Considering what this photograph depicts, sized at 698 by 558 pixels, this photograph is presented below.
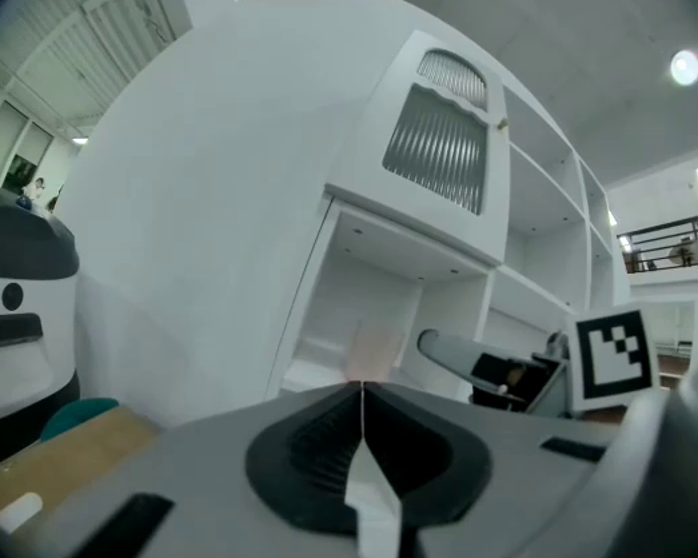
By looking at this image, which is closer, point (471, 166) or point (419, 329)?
point (471, 166)

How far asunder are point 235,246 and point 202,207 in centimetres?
14.9

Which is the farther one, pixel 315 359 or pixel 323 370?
pixel 315 359

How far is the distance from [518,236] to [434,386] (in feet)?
2.140

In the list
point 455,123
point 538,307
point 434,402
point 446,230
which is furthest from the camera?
point 538,307

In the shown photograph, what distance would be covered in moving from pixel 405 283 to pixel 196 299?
51.0cm

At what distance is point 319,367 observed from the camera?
0.316 m

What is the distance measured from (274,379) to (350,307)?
278mm

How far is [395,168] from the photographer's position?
27.0 centimetres

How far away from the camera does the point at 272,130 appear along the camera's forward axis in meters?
0.453

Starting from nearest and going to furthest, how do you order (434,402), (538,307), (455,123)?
(434,402)
(455,123)
(538,307)

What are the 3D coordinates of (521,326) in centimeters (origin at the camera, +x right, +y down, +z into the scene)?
(61.8, 17.0, 57.0)

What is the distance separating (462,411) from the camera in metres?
0.064

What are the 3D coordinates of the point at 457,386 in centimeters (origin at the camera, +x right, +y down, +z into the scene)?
(17.0, 17.2, 27.1)

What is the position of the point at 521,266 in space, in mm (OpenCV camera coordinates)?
(625, -51, 588)

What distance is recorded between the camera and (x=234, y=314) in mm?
415

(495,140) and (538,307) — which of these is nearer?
(495,140)

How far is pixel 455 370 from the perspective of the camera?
13.6 centimetres

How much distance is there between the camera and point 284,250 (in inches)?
16.88

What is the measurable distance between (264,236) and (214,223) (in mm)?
138

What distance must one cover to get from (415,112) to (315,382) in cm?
47.0

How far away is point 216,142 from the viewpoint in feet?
1.464

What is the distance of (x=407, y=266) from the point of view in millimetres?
412
